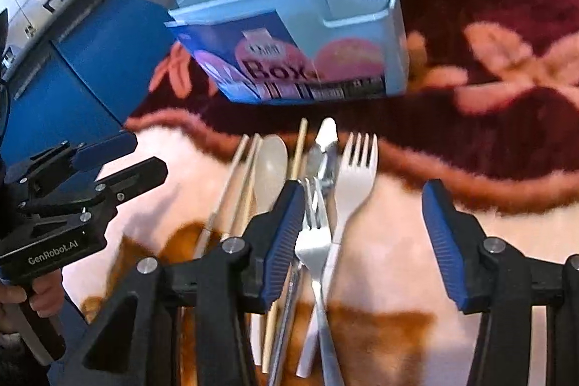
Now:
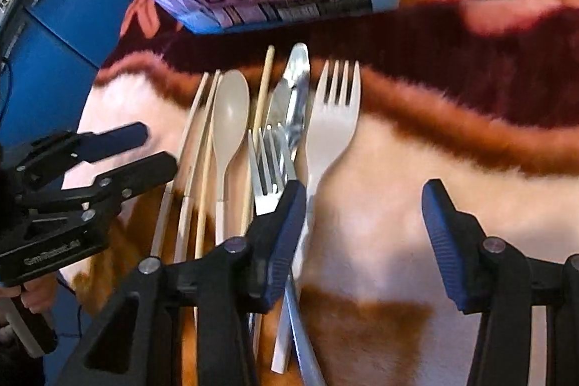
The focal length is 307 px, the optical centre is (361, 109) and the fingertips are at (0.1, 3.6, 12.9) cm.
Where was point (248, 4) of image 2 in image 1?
[287, 82]
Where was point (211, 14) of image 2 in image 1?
[253, 87]
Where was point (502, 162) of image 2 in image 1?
[484, 205]
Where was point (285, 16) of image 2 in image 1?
[316, 96]
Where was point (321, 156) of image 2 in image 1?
[347, 204]
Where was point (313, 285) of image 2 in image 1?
[339, 302]
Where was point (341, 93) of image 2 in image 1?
[362, 158]
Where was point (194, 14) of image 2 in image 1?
[237, 84]
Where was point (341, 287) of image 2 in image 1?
[362, 302]
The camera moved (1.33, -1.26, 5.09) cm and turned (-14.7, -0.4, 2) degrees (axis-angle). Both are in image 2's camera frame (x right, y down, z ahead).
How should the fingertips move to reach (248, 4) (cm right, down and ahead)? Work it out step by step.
Same point in image 1: (287, 82)
Lens distortion: too large to triangulate
Estimated depth ≈ 18.0 cm
Right of the camera ≈ -7.3 cm
Down from the camera ≈ -6.7 cm
Offset = (right, down, depth) - fingertips = (-7.3, -6.7, 18.0) - (0.1, 3.6, 12.9) = (-7.4, -10.3, 5.1) cm
If I closed now, would that point be between the fingertips? no
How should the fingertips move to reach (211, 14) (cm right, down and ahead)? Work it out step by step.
Same point in image 1: (253, 87)
Lens distortion: too large to triangulate
Estimated depth ≈ 19.4 cm
Right of the camera ≈ -10.8 cm
Down from the camera ≈ -6.8 cm
Offset = (right, down, depth) - fingertips = (-10.8, -6.8, 19.4) - (0.1, 3.6, 12.9) = (-10.9, -10.4, 6.5) cm
If I closed now, would that point be between the fingertips? no
